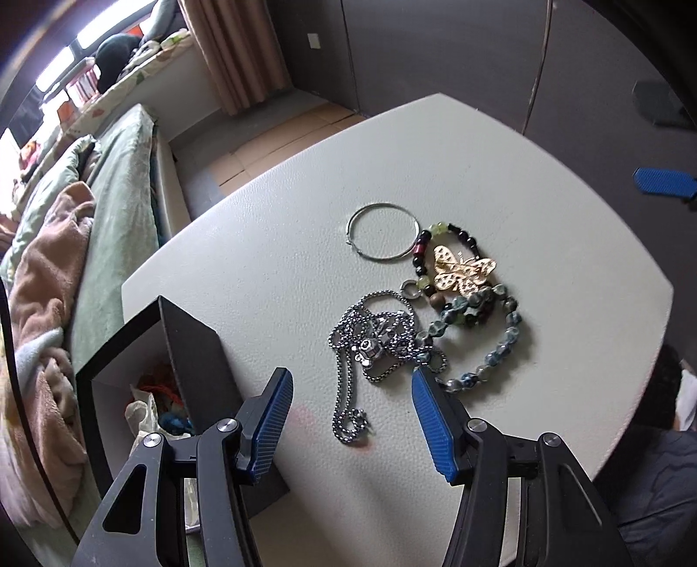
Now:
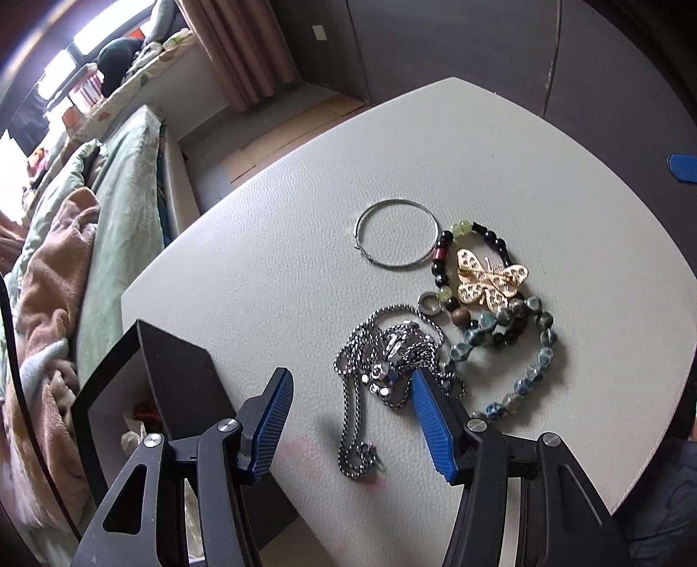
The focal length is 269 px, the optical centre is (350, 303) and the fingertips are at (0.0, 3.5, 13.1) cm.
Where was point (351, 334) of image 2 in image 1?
[344, 315]
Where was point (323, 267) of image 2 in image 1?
[318, 259]
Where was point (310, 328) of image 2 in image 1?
[307, 311]
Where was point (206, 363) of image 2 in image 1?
[214, 341]
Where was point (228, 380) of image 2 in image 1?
[233, 358]
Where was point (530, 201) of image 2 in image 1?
[503, 206]
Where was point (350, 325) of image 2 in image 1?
[343, 307]
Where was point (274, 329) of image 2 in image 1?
[274, 313]
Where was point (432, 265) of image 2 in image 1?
[413, 258]
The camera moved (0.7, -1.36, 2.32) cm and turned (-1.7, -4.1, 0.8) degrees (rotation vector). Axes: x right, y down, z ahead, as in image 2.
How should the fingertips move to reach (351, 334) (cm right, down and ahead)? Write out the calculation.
Same point in image 1: (344, 315)
Lens distortion: small
Corrected for the turn = (344, 315) rotated by (1.7, 4.1, -0.8) degrees = (363, 307)
Parallax in y = 307 - 334 = -27 px
Pixels from centre = 307 - 303 = 4 px
Depth = (focal length * move down - pixels from centre * move ahead) / parallax = (269 * (-1.36) - 4 * 2.32) / (-27) = (-365.84 - 9.28) / (-27) = -375.12 / (-27) = 13.9 cm
Right of the camera = (x - centre x) * depth / focal length = (351 - 350) * 13.9 / 269 = 0.1 cm
Down from the camera = (y - centre y) * depth / focal length = (334 - 303) * 13.9 / 269 = 1.6 cm
From the fingertips = (right, down, depth) - fingertips = (0.1, 1.6, 13.9) - (0.0, 3.5, 13.1) = (0.1, -1.9, 0.8) cm
Would closing now pinch that exact spot? maybe
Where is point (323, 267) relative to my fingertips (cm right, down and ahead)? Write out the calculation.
Same point in image 1: (318, 259)
Lens distortion: small
Corrected for the turn = (318, 259) rotated by (1.7, 4.1, -0.8) degrees = (337, 251)
Parallax in y = 251 - 267 = -16 px
Pixels from centre = 251 - 303 = -52 px
Depth = (focal length * move down - pixels from centre * move ahead) / parallax = (269 * (-1.36) - (-52) * 2.32) / (-16) = (-365.84 - (-120.64)) / (-16) = -245.2 / (-16) = 15.3 cm
Right of the camera = (x - centre x) * depth / focal length = (323 - 350) * 15.3 / 269 = -1.5 cm
Down from the camera = (y - centre y) * depth / focal length = (267 - 303) * 15.3 / 269 = -2.0 cm
From the fingertips = (right, down, depth) - fingertips = (-1.5, -2.0, 15.3) - (0.0, 3.5, 13.1) = (-1.5, -5.5, 2.2) cm
Would closing now pinch that exact spot? no
